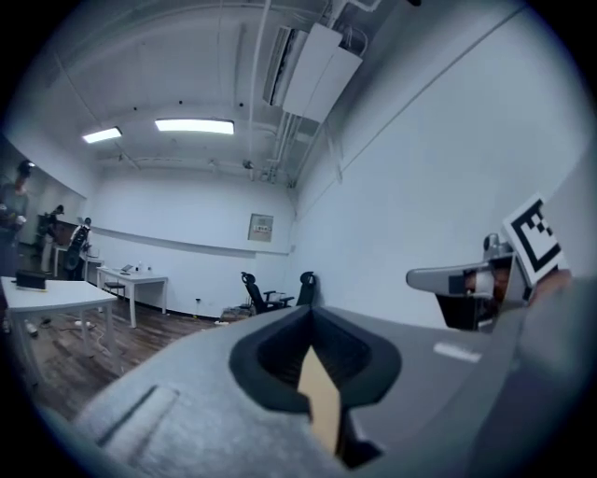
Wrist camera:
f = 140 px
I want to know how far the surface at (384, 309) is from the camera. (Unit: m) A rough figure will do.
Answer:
The surface at (384, 309) is at a depth of 0.67 metres.
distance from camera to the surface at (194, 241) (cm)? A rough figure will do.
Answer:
The depth of the surface at (194, 241) is 214 centimetres.
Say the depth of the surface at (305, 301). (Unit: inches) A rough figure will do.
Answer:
From where the picture was taken, the surface at (305, 301) is about 56 inches away.
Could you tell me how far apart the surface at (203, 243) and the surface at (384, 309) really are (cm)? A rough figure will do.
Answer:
Going straight from the surface at (203, 243) to the surface at (384, 309) covers 270 centimetres.
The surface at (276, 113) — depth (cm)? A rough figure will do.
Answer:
The surface at (276, 113) is at a depth of 155 centimetres.
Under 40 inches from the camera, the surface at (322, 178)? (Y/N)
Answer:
N.
